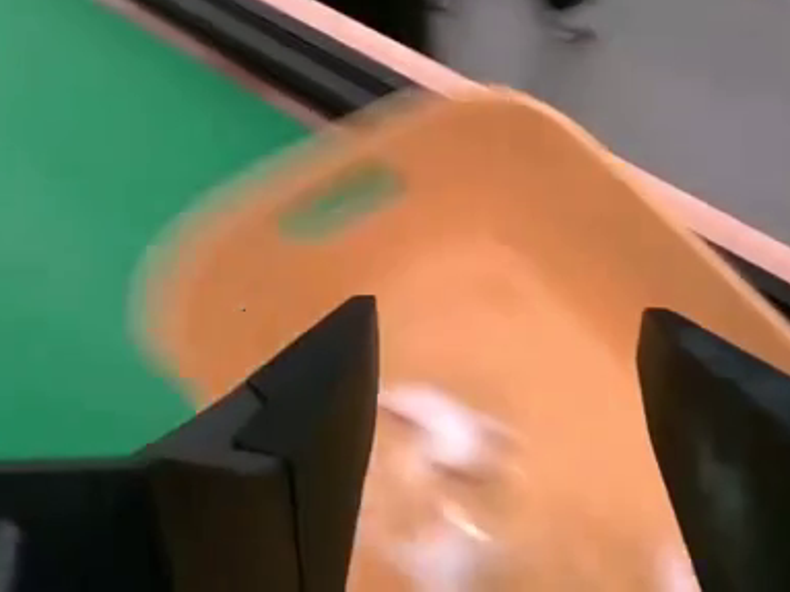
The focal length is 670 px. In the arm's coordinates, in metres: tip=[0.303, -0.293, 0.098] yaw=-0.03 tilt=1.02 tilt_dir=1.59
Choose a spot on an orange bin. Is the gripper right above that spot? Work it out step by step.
Orange bin: pixel (444, 438)
Going straight down, the gripper lands at: (515, 479)
Gap right in the image ≈ -0.018 m
Gap up in the image ≈ 0.008 m
Image right, in the arm's axes = (cos(yaw), sin(yaw)) = (cos(-0.03), sin(-0.03)) = (1.000, -0.030)
Image up, in the arm's axes = (-sin(yaw), cos(yaw)) = (0.030, 1.000)
Move = gap right × image right + gap up × image up = -0.018 × (1.000, -0.030) + 0.008 × (0.030, 1.000) = (-0.018, 0.009) m
Goal = tip + move = (0.303, -0.293) + (-0.018, 0.009) = (0.285, -0.284) m
Distance to move = √((-0.018)² + 0.009²) = 0.02012 m
Lined up (within 0.02 m)? 0.02012 ≥ 0.02, so no
